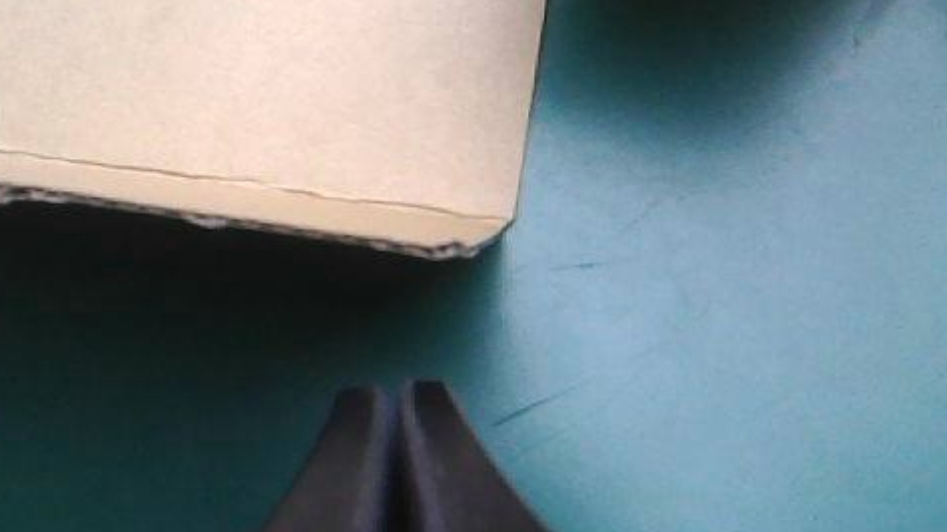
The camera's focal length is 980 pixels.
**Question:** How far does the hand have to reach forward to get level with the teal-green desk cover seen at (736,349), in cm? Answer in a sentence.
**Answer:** The approach-axis offset between the TCP and the teal-green desk cover seen at (736,349) is 8.1cm.

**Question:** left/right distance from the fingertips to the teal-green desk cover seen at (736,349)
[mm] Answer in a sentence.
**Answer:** The left-right offset of the teal-green desk cover seen at (736,349) with respect to the end effector is 73mm right.

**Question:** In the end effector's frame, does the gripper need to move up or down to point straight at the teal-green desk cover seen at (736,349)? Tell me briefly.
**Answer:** Move the gripper down.

